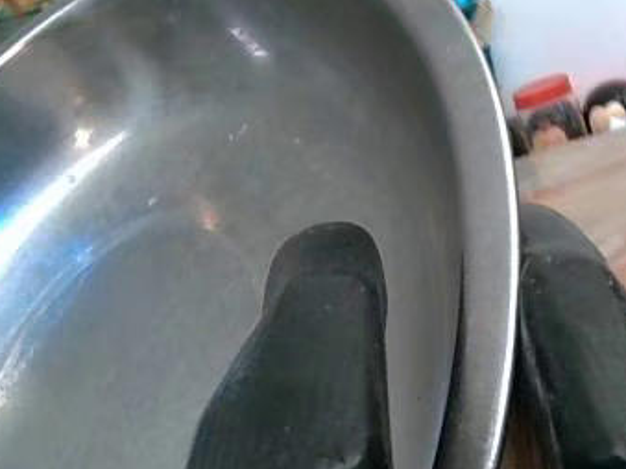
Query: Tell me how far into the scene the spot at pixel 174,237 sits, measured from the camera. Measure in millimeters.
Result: 174
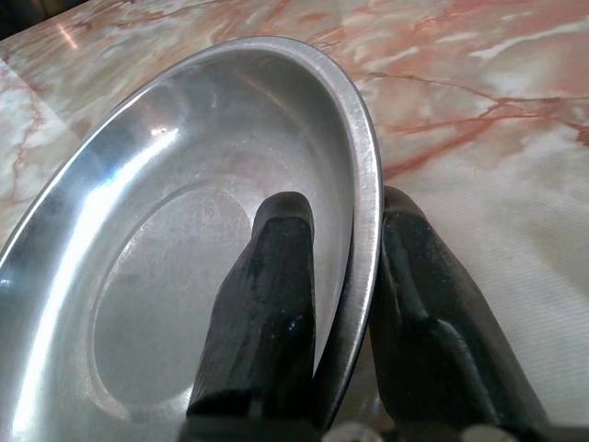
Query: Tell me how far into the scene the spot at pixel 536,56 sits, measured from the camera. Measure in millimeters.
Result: 184
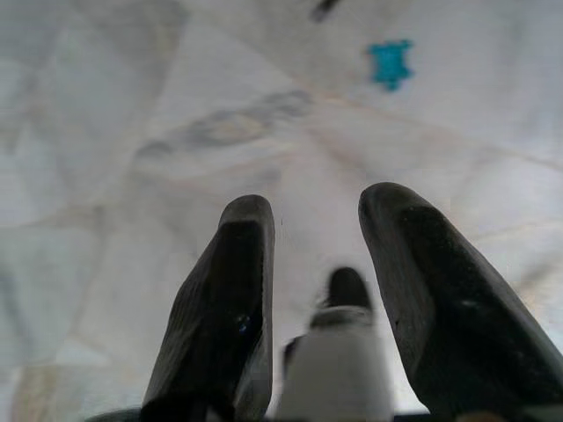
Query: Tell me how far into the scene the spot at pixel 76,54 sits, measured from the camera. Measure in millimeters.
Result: 822
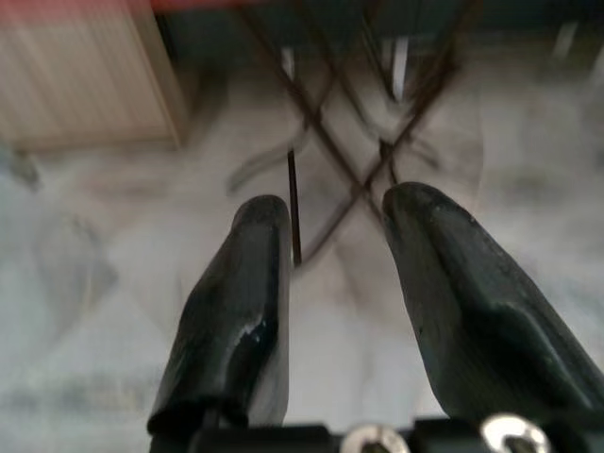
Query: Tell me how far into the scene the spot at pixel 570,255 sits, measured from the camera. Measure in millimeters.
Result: 837
